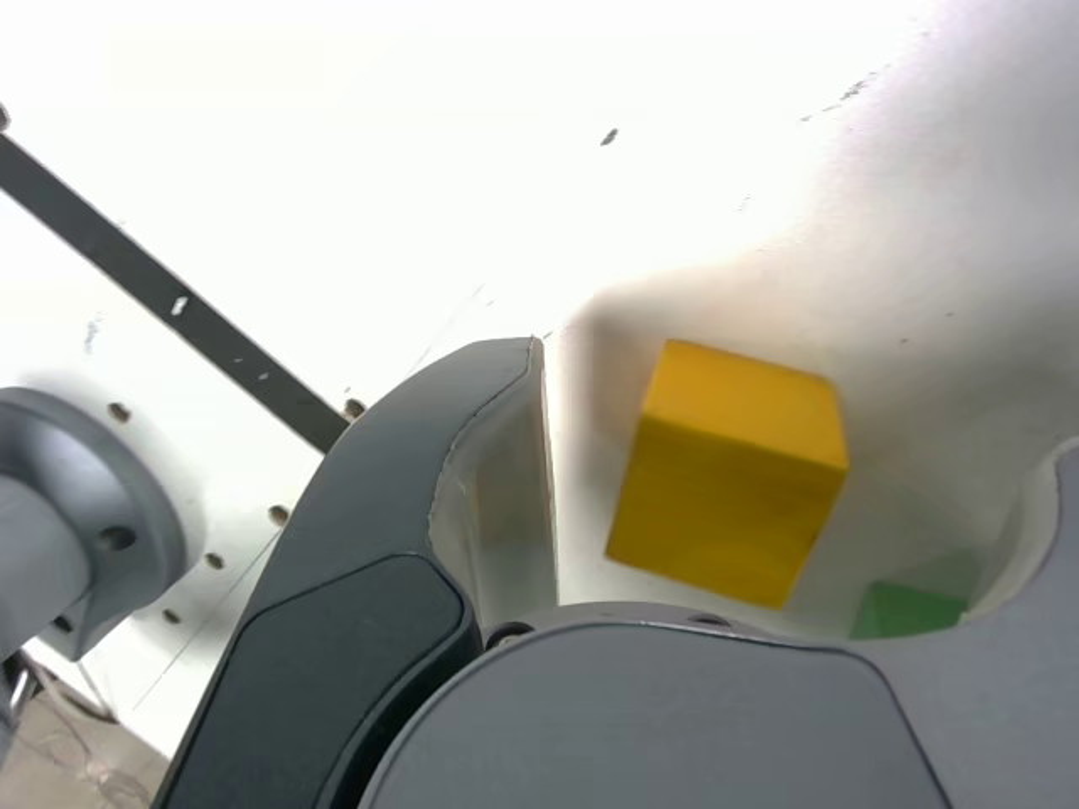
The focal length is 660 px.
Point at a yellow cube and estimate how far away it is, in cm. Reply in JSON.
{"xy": [735, 472], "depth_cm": 12.8}
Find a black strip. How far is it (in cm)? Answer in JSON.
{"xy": [27, 181], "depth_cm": 20.0}
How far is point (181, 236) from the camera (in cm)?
19.3
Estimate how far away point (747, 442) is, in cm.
12.6
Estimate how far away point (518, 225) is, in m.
0.160
